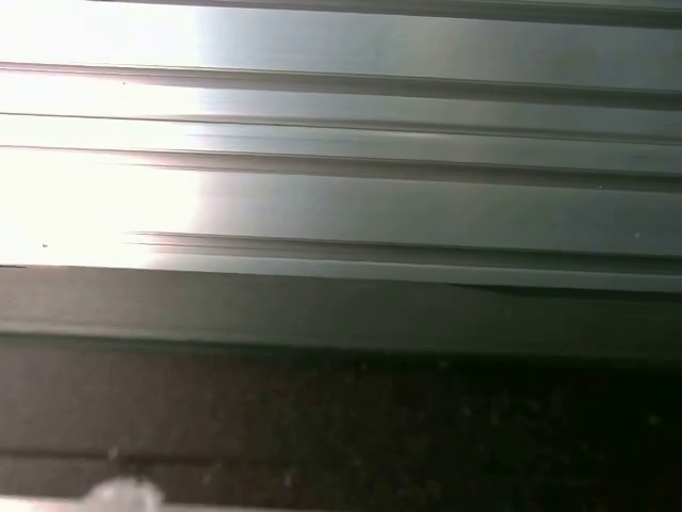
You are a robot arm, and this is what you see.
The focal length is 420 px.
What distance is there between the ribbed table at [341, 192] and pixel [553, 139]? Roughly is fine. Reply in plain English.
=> About 107 mm.
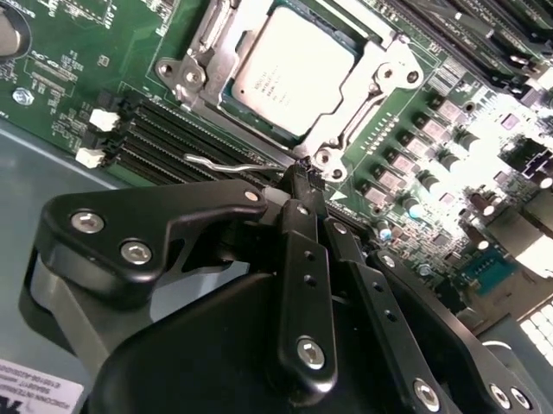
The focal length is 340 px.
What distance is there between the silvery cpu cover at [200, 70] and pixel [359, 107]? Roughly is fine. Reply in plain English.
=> About 71 mm.
